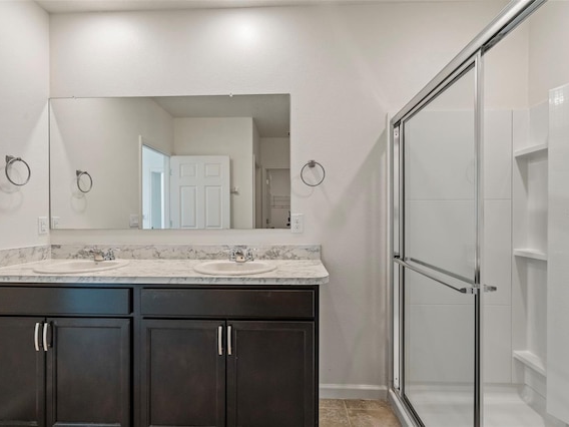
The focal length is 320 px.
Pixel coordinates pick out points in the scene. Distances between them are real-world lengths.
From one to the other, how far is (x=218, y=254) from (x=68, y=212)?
42.8 inches

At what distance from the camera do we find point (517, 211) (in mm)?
1960

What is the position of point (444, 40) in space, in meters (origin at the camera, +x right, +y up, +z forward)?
(1.05, 1.13, 2.11)

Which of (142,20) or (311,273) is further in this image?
(142,20)

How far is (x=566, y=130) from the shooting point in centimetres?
156

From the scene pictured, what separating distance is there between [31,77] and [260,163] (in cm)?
158

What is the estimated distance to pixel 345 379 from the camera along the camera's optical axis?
2124 millimetres

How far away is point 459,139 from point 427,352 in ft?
3.61

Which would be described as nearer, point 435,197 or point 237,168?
point 435,197

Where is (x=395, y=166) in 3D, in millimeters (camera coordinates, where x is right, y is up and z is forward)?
(699, 295, 2030)

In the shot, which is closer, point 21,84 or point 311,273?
point 311,273

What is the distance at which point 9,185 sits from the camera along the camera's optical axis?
1.90m

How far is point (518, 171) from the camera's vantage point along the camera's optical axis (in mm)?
1947

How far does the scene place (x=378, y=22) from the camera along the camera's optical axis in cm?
213

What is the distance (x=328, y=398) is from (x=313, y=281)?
1.08 m

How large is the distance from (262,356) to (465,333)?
90 cm

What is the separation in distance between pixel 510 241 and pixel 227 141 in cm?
190

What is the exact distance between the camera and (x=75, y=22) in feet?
7.18

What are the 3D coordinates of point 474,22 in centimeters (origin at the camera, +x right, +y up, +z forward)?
(124, 124, 210)

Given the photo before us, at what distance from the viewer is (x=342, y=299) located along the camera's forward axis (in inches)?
84.1

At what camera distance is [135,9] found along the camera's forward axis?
2.17m
